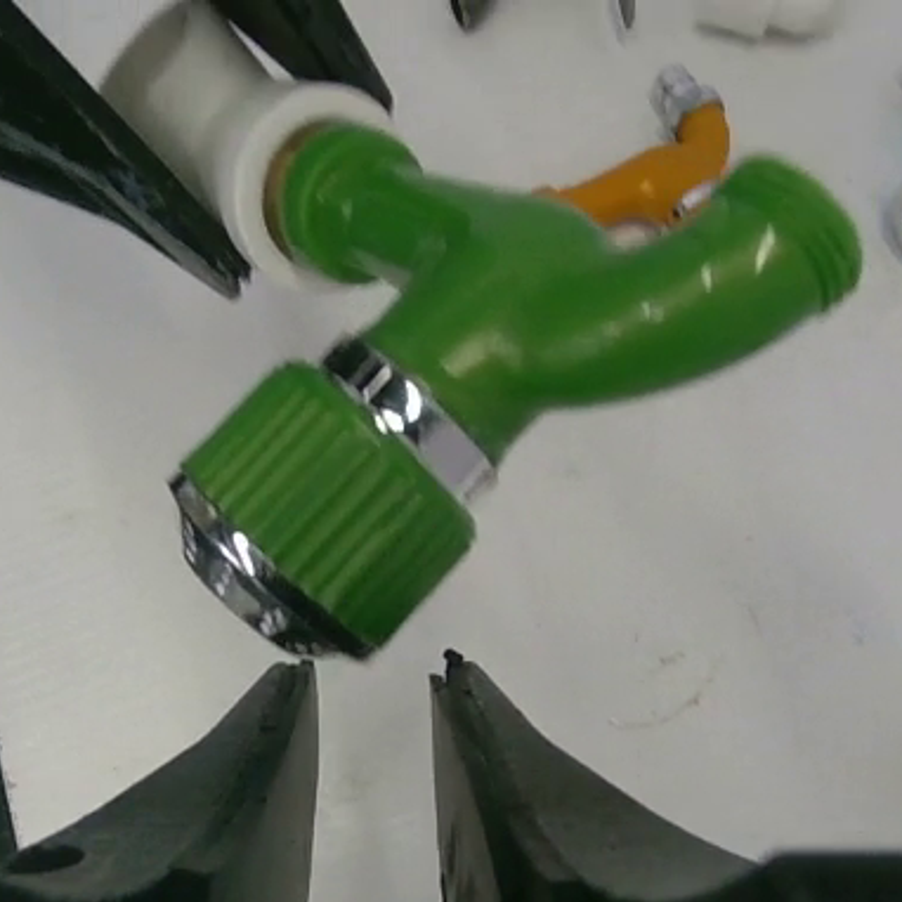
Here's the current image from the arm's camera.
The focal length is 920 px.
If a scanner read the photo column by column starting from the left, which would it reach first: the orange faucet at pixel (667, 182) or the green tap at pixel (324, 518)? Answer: the green tap
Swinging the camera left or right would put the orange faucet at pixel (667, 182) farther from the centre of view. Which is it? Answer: left
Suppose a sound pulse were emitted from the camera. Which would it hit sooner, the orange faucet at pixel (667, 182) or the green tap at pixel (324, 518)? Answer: the green tap
